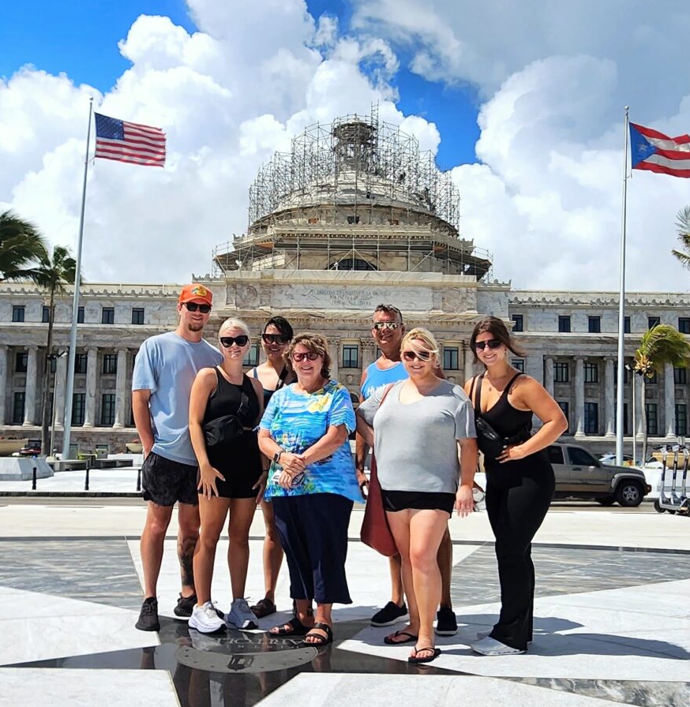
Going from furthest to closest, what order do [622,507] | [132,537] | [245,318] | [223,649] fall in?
[245,318] > [622,507] > [132,537] > [223,649]

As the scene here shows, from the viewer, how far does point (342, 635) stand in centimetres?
532

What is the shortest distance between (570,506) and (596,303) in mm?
46991

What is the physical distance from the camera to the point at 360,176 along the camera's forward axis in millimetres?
70270

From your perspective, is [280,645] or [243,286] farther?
[243,286]

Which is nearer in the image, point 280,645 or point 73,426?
point 280,645

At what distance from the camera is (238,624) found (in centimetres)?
549

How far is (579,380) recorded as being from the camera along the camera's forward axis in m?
65.6

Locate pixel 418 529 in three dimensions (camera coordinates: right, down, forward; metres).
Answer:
(0.44, 1.06, 4.99)

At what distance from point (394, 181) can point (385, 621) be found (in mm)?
68724

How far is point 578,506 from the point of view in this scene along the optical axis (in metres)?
22.0

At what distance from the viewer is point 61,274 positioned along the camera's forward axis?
1892 inches

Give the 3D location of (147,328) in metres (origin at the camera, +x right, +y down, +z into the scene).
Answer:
(-15.88, -2.00, 65.88)

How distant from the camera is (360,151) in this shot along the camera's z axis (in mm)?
72683

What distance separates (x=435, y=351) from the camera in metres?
5.20

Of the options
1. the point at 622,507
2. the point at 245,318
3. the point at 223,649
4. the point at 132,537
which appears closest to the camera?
the point at 223,649

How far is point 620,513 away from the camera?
19067 mm

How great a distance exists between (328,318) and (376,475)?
55.6 m

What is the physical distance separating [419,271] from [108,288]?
85.7 ft

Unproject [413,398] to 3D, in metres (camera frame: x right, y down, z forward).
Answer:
(0.43, 0.28, 5.19)

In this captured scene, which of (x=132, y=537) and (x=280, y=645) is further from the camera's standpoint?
(x=132, y=537)

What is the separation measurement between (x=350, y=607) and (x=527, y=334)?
6119 cm

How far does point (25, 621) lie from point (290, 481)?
1966 mm
